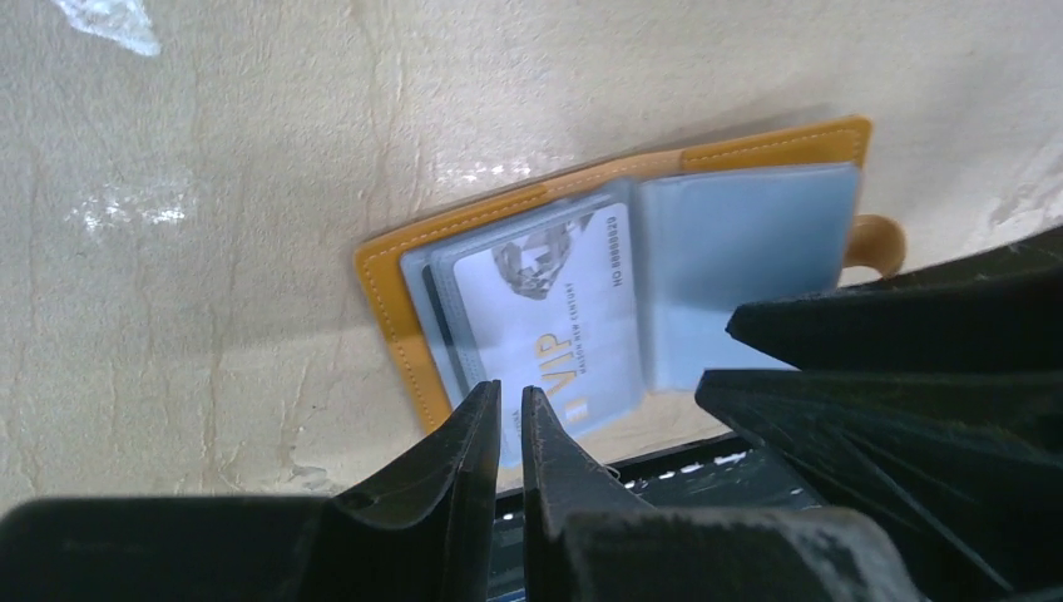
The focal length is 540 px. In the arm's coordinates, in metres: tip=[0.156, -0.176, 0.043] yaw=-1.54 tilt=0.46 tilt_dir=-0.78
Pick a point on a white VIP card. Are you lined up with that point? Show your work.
White VIP card: pixel (548, 285)
Going straight down, the gripper lands at: (488, 349)
Gap right in the picture ≈ 0.020 m
Gap up in the picture ≈ 0.019 m
Picture right, in the arm's axes = (cos(yaw), sin(yaw)) = (cos(-1.54), sin(-1.54)) = (0.031, -1.000)
Picture up, in the arm's axes = (-sin(yaw), cos(yaw)) = (1.000, 0.031)
Move = gap right · picture right + gap up · picture up = 0.020 · (0.031, -1.000) + 0.019 · (1.000, 0.031) = (0.020, -0.019) m
Target = tip + move = (0.156, -0.176) + (0.020, -0.019) = (0.176, -0.195) m
Length of the move = √(0.020² + (-0.019)²) = 0.028 m
Lined up (within 0.02 m)? 0.028 ≥ 0.02, so no
